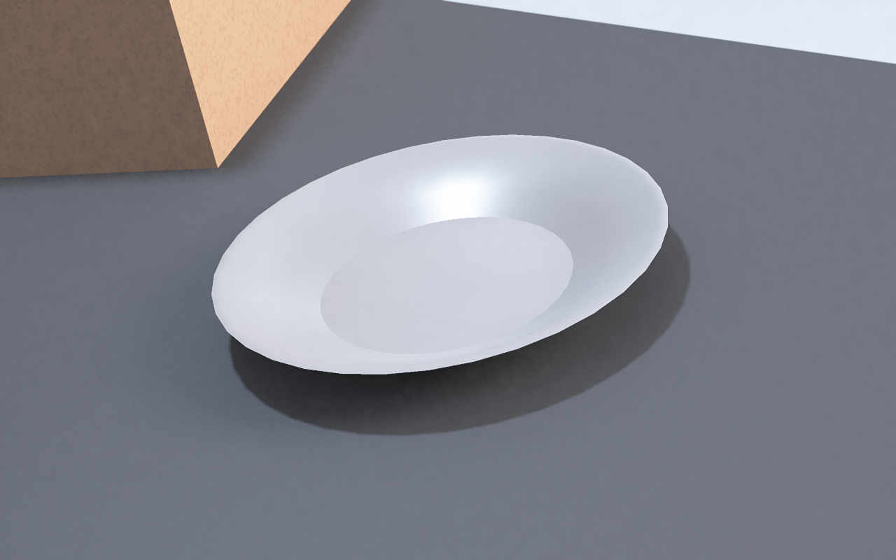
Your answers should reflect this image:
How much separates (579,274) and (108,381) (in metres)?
0.18

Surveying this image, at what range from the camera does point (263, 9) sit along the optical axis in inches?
30.89

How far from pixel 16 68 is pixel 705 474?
0.40 m

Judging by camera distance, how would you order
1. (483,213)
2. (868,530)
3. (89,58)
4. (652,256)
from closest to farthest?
(868,530) → (652,256) → (483,213) → (89,58)

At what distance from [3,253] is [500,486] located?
30.2 centimetres

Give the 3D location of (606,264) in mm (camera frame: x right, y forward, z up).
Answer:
(57, 575, 5)

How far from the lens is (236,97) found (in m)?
0.76

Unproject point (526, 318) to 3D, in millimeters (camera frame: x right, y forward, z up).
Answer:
(27, 568, -13)

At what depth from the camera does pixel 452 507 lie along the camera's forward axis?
491 mm

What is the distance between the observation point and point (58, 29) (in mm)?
717

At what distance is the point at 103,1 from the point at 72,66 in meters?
0.04

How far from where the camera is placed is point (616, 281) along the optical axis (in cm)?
55.1

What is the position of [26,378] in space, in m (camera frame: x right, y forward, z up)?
(-0.158, 0.605, -0.037)

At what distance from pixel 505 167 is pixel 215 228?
0.13 meters

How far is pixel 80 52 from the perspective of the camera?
2.365ft

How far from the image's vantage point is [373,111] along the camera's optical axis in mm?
757

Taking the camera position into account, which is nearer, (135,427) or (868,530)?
(868,530)

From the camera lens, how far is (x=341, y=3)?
2.886 ft

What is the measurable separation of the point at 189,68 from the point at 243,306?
167mm

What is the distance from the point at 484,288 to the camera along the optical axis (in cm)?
59.1

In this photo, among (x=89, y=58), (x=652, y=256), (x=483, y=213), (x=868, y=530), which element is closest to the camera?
(x=868, y=530)

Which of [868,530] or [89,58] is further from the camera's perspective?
[89,58]
